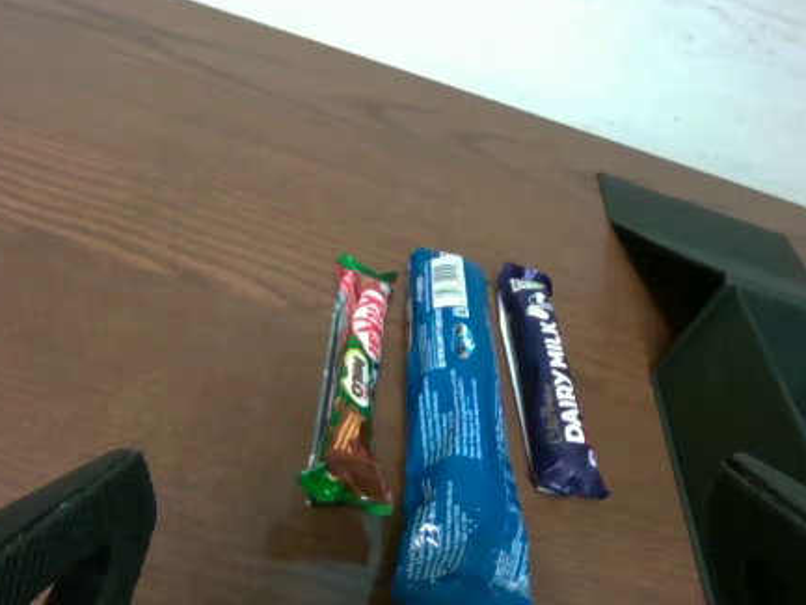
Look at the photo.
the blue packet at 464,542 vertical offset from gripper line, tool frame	Down 10.7 centimetres.
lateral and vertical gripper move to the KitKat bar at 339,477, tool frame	Left 3.2 centimetres and down 10.0 centimetres.
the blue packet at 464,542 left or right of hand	Right.
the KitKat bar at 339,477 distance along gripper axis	10.1 centimetres.
